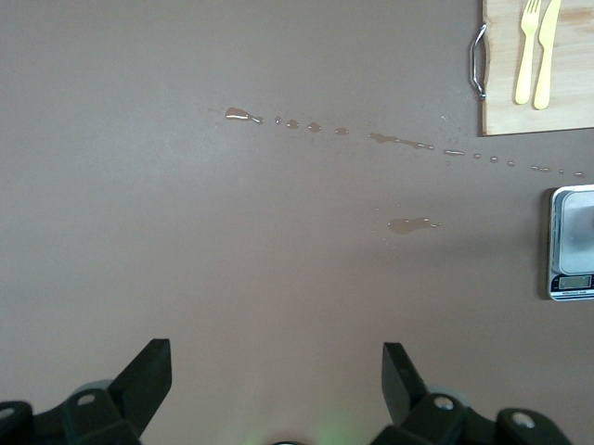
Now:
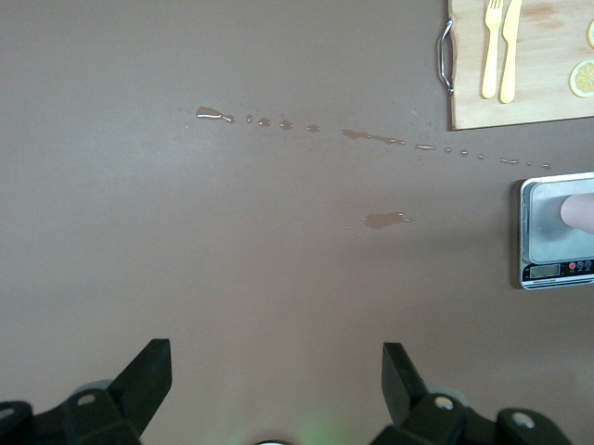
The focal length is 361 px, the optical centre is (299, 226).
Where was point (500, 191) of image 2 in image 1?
[531, 199]
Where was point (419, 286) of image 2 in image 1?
[442, 293]
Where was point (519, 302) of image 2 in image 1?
[546, 313]
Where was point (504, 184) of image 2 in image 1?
[535, 192]
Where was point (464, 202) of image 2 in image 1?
[492, 209]
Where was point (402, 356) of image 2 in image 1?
on the gripper
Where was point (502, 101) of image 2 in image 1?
[536, 107]
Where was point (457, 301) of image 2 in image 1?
[481, 310]
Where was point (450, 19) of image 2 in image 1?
[484, 23]
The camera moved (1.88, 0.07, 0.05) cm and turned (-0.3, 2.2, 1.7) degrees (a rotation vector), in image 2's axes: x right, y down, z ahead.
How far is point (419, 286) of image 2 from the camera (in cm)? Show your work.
Match in image 1: (442, 293)
Lens distortion: small
Without the rotation = (442, 293) rotated by (0.3, -2.2, -1.7) degrees = (428, 286)
Disparity in x = 428 - 419 = 9 px, too small to triangulate
Depth by eye: about 66.3 cm
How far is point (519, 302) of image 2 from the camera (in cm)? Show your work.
Match in image 1: (546, 313)
Lens distortion: small
Without the rotation = (546, 313) rotated by (0.3, -2.2, -1.7) degrees = (528, 302)
Disparity in x = 528 - 519 = 9 px, too small to triangulate
Depth by eye: about 67.5 cm
